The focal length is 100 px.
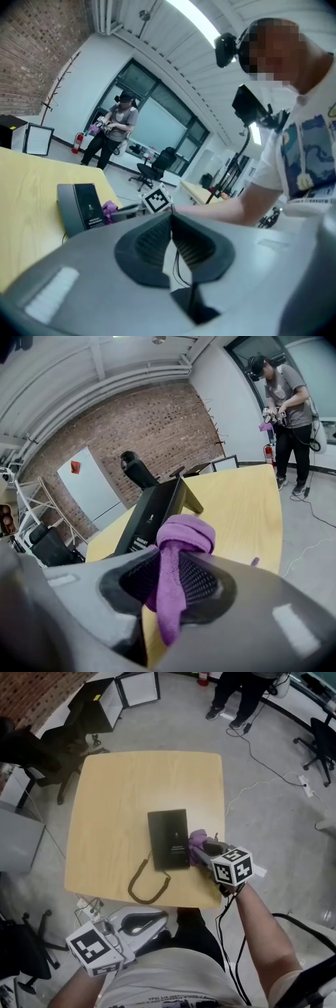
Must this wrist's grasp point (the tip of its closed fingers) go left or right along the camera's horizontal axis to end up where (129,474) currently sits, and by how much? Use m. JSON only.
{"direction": "left", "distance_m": 0.473}

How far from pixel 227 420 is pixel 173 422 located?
3.856 feet

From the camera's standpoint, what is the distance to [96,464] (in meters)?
0.98

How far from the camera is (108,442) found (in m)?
1.38

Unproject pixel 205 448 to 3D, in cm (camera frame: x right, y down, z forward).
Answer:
(83.9, -123.8, 195.1)

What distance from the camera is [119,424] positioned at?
4.420 feet

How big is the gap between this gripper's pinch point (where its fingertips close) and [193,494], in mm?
109

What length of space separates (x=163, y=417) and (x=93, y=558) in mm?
2238

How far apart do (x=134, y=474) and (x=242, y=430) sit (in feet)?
7.20

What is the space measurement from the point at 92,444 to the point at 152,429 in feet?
3.59

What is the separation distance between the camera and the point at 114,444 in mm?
1433

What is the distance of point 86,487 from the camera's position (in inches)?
39.48

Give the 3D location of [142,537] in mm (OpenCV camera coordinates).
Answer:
(-37, 50, 140)

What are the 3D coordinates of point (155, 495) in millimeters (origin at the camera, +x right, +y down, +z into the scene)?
(-22, -16, 174)

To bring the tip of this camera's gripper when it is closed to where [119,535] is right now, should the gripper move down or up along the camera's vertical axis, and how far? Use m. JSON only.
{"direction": "down", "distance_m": 0.063}

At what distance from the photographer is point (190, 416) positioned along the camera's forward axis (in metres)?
1.65

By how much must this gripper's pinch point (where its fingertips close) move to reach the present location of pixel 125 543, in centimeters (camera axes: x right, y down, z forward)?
(-7.0, 1.9, 5.4)

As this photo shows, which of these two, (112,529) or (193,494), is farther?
(112,529)

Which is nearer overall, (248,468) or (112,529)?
(248,468)

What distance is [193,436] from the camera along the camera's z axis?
1.81 m

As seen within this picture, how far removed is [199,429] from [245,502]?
2.35 meters

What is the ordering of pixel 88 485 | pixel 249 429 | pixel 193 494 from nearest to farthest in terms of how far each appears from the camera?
1. pixel 193 494
2. pixel 88 485
3. pixel 249 429

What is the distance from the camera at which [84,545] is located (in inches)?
65.40

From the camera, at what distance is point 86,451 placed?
89.6 cm

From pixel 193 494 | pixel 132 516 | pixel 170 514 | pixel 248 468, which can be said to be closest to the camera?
pixel 170 514

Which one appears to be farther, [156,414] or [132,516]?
[156,414]

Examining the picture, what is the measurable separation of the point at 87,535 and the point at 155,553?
240.6cm
